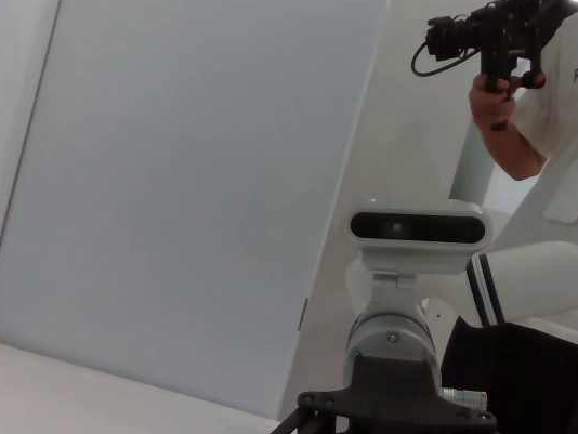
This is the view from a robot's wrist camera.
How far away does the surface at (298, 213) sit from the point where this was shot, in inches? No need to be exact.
31 inches

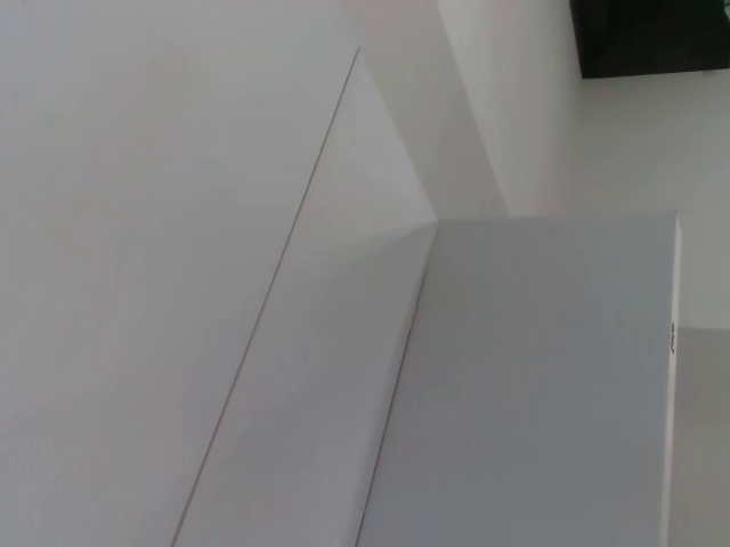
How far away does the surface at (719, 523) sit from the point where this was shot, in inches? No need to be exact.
63 inches

